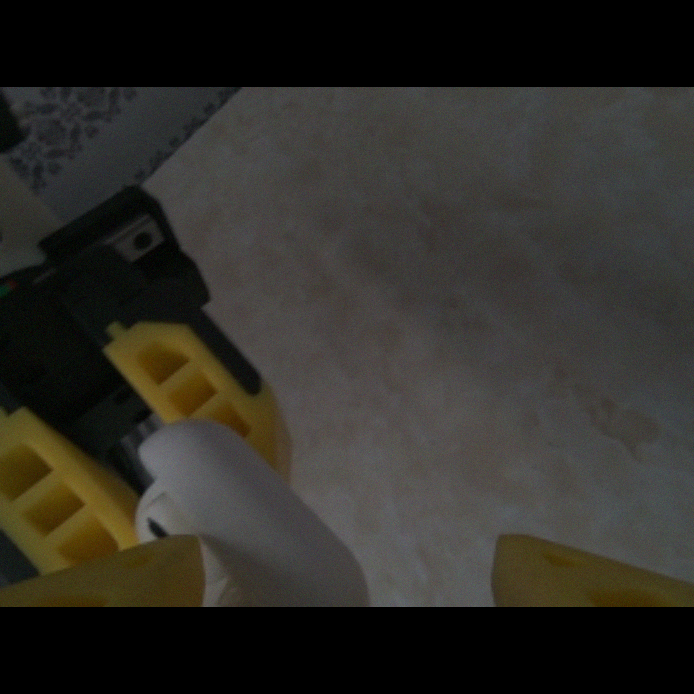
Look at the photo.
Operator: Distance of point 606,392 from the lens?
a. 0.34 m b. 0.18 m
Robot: a. 0.34 m
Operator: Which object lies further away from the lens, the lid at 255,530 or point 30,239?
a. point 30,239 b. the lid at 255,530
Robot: a. point 30,239
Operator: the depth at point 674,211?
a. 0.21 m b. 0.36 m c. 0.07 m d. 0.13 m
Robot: b. 0.36 m
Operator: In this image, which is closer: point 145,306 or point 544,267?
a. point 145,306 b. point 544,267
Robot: a. point 145,306
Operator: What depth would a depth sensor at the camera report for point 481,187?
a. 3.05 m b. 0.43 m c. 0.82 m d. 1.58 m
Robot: b. 0.43 m
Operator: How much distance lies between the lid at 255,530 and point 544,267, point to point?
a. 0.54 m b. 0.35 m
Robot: b. 0.35 m
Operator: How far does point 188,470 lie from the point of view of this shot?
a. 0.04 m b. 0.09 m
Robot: b. 0.09 m
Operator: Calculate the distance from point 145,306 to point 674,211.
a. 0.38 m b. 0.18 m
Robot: a. 0.38 m
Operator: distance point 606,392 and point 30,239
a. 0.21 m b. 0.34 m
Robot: b. 0.34 m
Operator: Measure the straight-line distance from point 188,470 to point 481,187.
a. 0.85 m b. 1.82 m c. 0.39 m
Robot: c. 0.39 m
